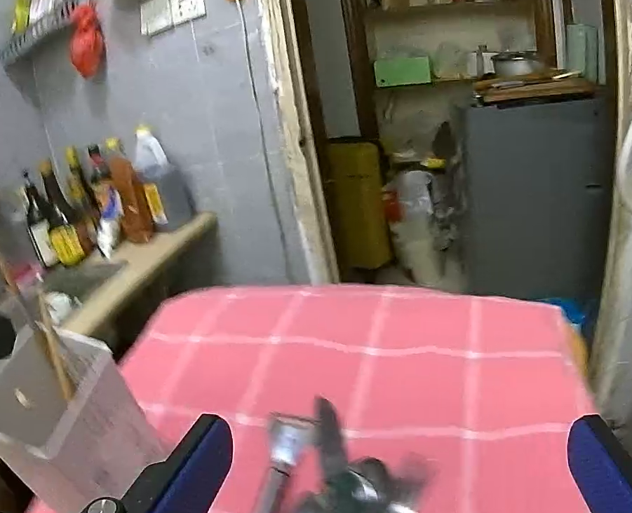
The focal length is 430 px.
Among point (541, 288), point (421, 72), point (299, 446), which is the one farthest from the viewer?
point (421, 72)

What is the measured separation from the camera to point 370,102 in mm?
1967

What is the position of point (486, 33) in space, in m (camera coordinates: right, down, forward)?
(0.767, -1.114, 1.781)

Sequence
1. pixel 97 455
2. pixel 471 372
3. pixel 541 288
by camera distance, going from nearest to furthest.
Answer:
pixel 97 455
pixel 471 372
pixel 541 288

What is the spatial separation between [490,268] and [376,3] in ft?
4.600

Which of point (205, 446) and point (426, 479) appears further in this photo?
point (426, 479)

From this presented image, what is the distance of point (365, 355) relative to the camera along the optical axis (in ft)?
1.439

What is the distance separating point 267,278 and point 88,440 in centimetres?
82.3

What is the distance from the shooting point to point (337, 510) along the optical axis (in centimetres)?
27.6

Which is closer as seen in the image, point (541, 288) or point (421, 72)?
point (541, 288)

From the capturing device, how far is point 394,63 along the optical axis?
1.798 meters

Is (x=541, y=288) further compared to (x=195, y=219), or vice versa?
(x=541, y=288)

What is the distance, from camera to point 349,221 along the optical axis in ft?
6.159

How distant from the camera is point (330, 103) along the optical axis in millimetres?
2030

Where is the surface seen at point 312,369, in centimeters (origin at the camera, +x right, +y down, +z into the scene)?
(-0.5, 11.4, 43.0)

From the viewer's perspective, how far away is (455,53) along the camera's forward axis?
1.850 meters

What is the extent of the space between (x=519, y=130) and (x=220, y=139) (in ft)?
2.580

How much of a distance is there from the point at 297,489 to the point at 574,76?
1.460m

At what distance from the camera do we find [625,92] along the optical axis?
0.656 meters

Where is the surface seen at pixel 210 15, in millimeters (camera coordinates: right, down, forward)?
(-247, -520, 812)

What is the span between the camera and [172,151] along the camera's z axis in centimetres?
98.4

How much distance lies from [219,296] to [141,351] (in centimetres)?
14.0

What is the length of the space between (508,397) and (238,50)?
82.5 centimetres
